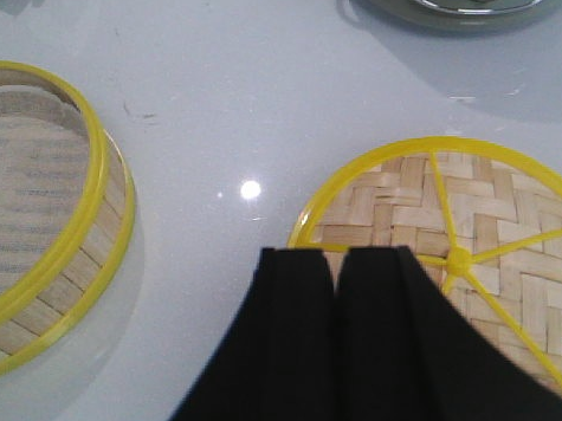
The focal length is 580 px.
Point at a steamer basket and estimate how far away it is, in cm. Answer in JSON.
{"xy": [43, 177], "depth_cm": 41.7}
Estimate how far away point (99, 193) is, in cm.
37.6
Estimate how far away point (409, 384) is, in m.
0.08
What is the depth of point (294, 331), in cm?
8.9
